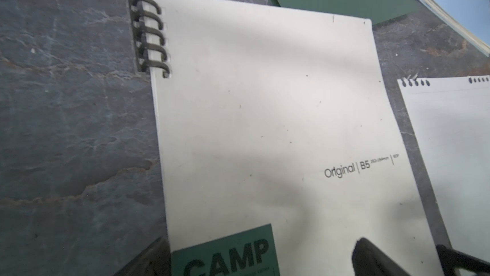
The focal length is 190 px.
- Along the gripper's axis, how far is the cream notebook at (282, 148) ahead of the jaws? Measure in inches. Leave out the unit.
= 2.0
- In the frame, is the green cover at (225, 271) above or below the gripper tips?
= below
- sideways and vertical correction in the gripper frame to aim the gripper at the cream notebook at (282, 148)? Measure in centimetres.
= right 1.3, then up 2.1
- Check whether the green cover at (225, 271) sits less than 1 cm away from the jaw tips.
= no
